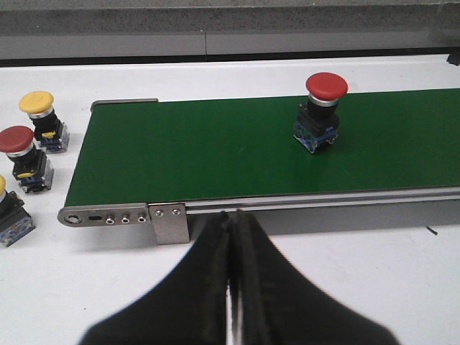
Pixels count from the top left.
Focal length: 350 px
Prompt: The yellow button seen at <36, 102> less wide than 90 millimetres? True or false?
Response: True

Prompt: Say the depth of the green conveyor belt. (in millimetres) Roughly is fine.
Response: 369

Prompt: Determine the physical width of the red-capped button seen at <328, 86>. (in millimetres) Roughly is fine.
Response: 37

